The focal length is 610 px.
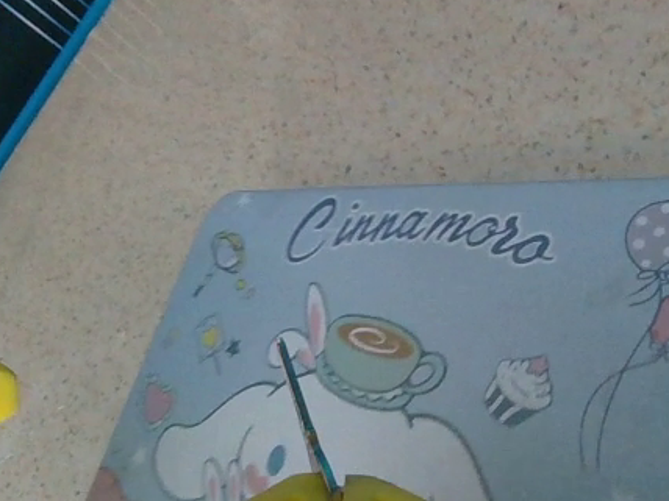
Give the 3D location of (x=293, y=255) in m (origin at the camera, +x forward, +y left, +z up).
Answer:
(0.189, 0.013, -0.002)

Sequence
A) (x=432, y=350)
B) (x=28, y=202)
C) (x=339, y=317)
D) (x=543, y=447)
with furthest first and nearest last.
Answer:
(x=28, y=202) > (x=339, y=317) > (x=432, y=350) > (x=543, y=447)

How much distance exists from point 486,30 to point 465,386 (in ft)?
0.710

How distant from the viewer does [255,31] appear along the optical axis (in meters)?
0.428

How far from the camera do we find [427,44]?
0.319 metres

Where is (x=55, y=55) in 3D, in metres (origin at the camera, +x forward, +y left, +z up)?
(0.684, 0.310, 0.217)

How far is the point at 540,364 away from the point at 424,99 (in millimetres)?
197

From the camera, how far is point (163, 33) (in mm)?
520

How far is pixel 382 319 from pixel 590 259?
0.052m

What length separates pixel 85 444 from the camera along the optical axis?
1.076ft

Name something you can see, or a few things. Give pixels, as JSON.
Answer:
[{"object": "key", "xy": [305, 425]}]

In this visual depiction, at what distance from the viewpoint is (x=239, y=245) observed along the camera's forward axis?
20.7 cm

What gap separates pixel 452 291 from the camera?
0.151m

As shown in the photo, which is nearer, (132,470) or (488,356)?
(488,356)

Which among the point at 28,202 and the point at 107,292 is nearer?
the point at 107,292

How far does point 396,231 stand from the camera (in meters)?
0.170

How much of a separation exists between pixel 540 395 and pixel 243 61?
34.9 centimetres

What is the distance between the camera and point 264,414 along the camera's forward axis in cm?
16.7
